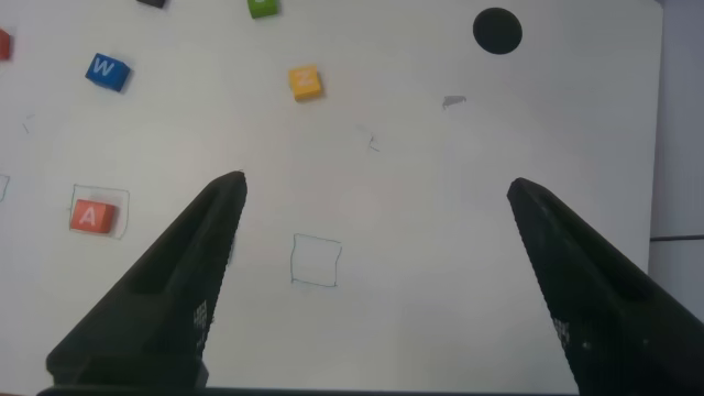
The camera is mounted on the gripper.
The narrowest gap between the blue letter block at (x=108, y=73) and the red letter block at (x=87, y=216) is 11.9 centimetres.
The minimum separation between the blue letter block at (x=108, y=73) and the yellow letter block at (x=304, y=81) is 17.1 centimetres.
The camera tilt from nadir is 9°.
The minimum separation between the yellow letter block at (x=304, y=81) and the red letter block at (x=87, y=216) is 21.4 centimetres.
